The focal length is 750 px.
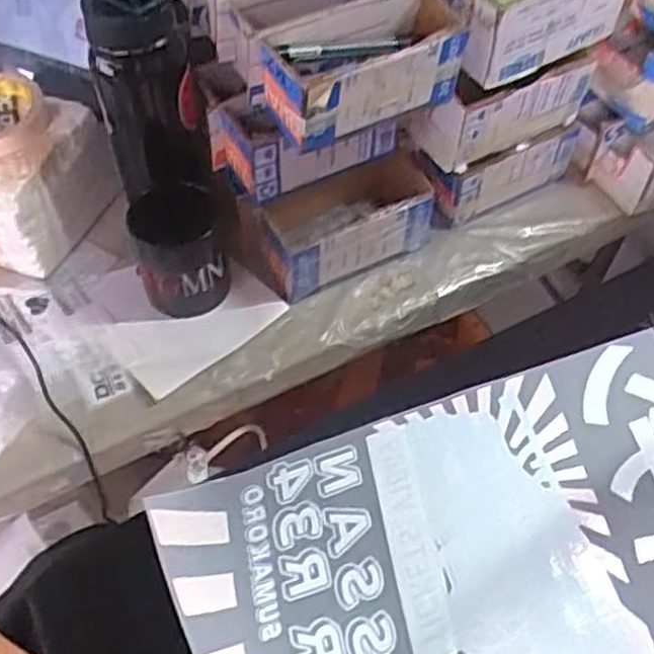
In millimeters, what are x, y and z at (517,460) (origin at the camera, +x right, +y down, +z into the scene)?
(122, 85, 482)

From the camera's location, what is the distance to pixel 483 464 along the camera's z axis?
482 mm

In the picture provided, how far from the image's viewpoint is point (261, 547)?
0.444 m

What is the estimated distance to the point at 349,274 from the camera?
2.396ft

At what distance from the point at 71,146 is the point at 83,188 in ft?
0.144

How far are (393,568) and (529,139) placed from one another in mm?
466

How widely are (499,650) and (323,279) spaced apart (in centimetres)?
38.1

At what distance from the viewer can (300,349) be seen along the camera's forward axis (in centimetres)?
68.3

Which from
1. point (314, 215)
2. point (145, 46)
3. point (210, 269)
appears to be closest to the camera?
point (145, 46)

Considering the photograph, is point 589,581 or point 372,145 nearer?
point 589,581

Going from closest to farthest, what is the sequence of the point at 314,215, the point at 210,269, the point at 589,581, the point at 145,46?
the point at 589,581
the point at 145,46
the point at 210,269
the point at 314,215

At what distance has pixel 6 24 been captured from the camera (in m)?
0.755

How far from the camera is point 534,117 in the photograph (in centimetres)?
71.2

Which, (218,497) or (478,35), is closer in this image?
(218,497)

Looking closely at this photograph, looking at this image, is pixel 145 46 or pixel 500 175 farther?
pixel 500 175

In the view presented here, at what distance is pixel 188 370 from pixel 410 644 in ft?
1.081

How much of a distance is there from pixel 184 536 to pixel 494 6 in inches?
18.48

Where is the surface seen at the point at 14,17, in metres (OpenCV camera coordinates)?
(-0.310, -0.307, 0.742)

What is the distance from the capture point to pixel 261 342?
0.685m

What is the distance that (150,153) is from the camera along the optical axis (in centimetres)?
73.9

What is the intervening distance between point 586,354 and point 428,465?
0.145 metres

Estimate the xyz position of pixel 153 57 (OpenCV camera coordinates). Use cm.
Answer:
(-13.9, -21.6, 60.1)

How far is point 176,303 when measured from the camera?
69.3 cm
